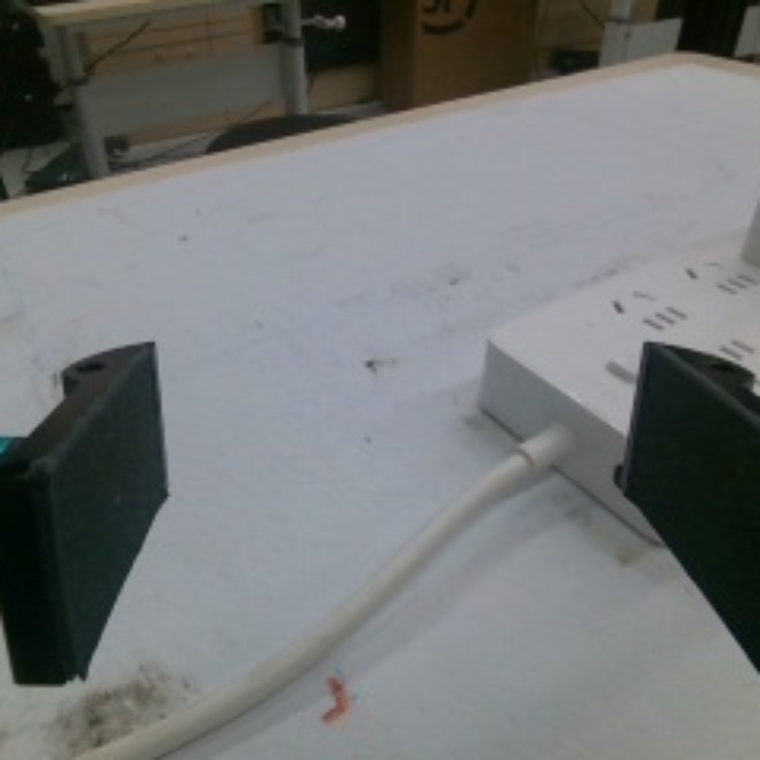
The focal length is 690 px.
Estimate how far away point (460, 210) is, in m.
0.390
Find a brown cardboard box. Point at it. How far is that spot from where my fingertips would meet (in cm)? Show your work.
Where the fingertips would meet: pixel (394, 425), depth ≈ 11.4 cm
Brown cardboard box: pixel (460, 42), depth ≈ 255.2 cm
Forward = object depth − fingertip depth = 255.2 − 11.4 = 243.8 cm
Right of the fingertips ≈ 45.3 cm
Down from the fingertips ≈ -126.4 cm
Distance = √(forward² + right² + down²) = √(243.8² + 45.3² + (-126.4)²) = 278.3 cm
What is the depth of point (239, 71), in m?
1.915
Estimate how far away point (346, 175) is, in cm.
43.7
